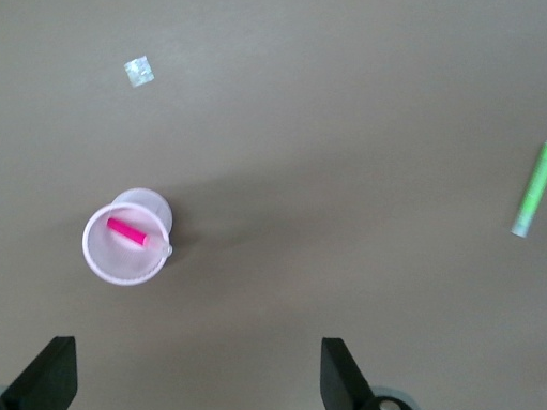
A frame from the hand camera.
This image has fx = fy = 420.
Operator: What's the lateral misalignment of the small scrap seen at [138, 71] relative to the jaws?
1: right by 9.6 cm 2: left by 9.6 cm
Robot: 2
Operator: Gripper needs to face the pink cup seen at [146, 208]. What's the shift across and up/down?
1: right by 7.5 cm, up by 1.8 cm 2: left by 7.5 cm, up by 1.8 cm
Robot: 2
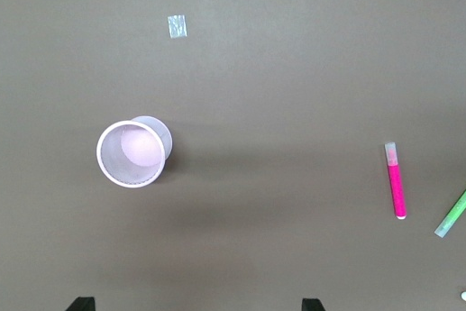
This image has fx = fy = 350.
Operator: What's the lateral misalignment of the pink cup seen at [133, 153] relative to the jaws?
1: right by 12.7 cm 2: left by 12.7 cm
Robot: 2
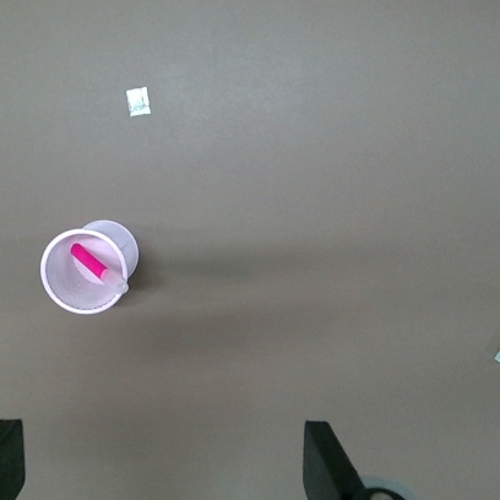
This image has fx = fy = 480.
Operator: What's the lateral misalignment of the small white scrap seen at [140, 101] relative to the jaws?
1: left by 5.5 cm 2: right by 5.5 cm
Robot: 1
